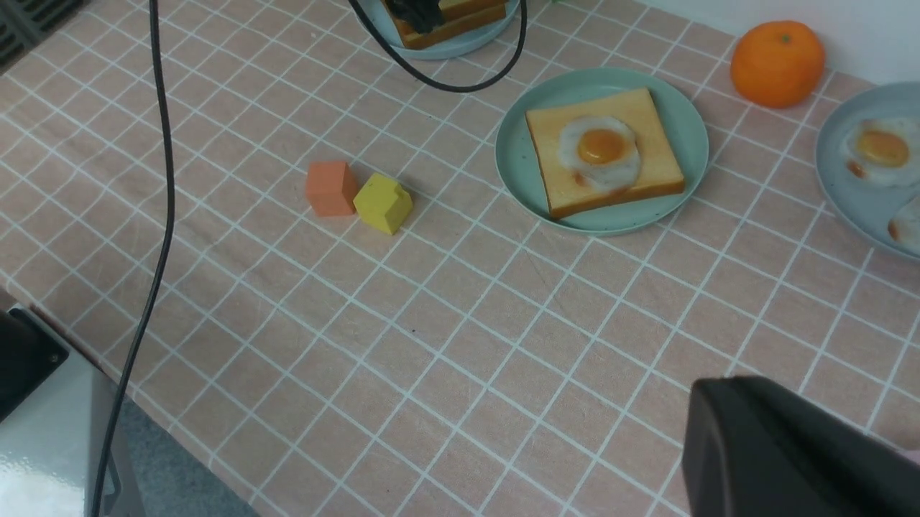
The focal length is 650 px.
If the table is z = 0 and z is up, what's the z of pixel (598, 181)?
2.7 cm
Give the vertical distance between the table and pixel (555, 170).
2.6 cm
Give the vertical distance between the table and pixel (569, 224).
0.0 cm
